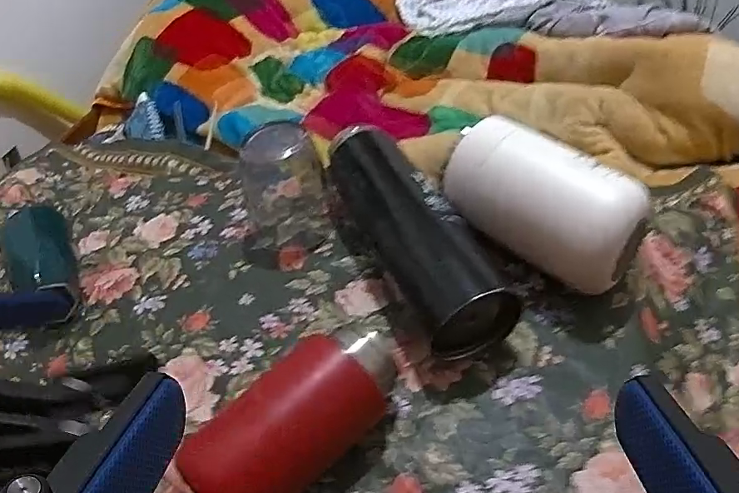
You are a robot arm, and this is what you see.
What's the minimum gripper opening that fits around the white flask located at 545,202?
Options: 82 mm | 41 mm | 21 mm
82 mm
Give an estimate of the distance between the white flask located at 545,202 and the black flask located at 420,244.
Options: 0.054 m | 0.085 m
0.085 m
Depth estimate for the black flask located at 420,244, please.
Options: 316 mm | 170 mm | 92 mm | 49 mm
316 mm
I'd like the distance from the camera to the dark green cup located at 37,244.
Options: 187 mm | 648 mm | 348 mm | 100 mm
348 mm
